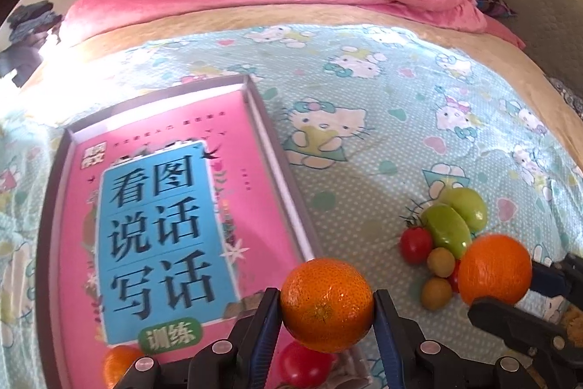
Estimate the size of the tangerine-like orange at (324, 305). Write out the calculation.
Physical size ≈ 3.8 cm
Edge pixels: (281, 305), (373, 305)
Size in the image = 373 − 281 = 92 px
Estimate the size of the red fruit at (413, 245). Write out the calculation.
Physical size ≈ 3.1 cm
Edge pixels: (405, 261), (424, 229)
Size in the image = √((424 − 405)² + (261 − 229)²) = 37 px
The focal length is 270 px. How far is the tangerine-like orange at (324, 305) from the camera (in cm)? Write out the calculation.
Distance = focal length × physical size ÷ size in the image = 270 × 3.8 ÷ 92 = 11.2 cm
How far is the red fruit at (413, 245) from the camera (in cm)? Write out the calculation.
Distance = focal length × physical size ÷ size in the image = 270 × 3.1 ÷ 37 = 22.6 cm
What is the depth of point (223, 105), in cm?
24.9
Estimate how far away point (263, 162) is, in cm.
22.8
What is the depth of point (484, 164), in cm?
30.5
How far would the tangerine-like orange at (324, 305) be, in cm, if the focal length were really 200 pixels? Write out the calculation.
Distance = focal length × physical size ÷ size in the image = 200 × 3.8 ÷ 92 = 8.3 cm
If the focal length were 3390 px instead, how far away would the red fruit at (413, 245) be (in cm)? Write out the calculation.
Distance = focal length × physical size ÷ size in the image = 3390 × 3.1 ÷ 37 = 284.0 cm
